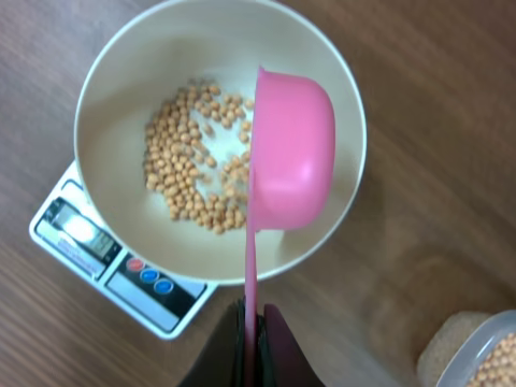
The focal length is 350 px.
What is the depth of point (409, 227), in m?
0.306
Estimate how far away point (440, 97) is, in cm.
30.8
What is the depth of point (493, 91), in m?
0.309
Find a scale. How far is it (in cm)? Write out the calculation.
Location: (161, 299)
Edge pixels: (47, 196), (190, 319)
Apparent size = sqrt((190 - 47)^2 + (319 - 196)^2) = 189 px
Real size ≈ 15.2 cm
Depth = focal length * real size / apparent size = 350 * 15.2 / 189 = 28.1 cm
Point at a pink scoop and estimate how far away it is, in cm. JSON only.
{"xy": [292, 135], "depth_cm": 13.0}
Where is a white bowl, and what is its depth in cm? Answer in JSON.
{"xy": [202, 38], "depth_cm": 23.0}
